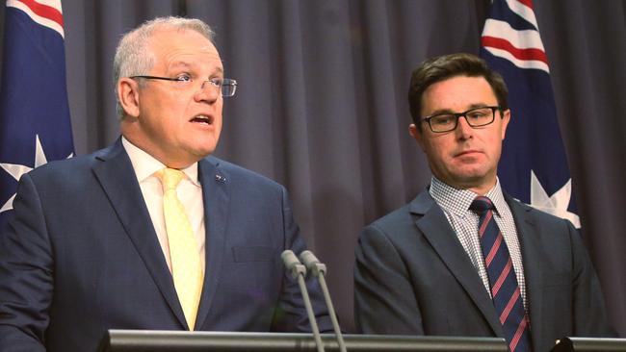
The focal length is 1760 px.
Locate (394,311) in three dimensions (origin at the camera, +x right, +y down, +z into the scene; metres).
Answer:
(0.24, 0.40, 5.21)

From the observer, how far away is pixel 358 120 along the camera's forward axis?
289 inches

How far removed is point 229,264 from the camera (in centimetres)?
492

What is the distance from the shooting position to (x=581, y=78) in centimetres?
777

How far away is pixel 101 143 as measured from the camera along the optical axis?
256 inches

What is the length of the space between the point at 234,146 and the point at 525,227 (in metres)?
1.57

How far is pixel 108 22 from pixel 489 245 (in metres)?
1.91

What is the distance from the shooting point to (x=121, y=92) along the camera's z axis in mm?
5371

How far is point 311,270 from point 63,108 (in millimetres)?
2688

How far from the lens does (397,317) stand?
5184 millimetres

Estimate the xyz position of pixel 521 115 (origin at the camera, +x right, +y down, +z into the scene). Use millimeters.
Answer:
(858, -248, 7219)

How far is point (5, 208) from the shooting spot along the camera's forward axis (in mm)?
5578

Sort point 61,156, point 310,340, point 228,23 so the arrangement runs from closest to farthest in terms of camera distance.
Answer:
point 310,340
point 61,156
point 228,23

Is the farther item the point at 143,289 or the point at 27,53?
the point at 27,53

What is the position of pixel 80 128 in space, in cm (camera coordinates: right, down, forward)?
(-85, -17, 643)

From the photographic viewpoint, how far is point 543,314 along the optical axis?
17.3 ft

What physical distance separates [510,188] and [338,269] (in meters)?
0.77

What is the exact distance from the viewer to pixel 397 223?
5.66m

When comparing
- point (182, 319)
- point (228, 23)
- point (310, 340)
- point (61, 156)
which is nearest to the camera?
point (310, 340)

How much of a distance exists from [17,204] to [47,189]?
0.09 m

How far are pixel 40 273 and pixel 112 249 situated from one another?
230mm

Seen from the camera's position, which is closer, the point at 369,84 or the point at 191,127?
the point at 191,127
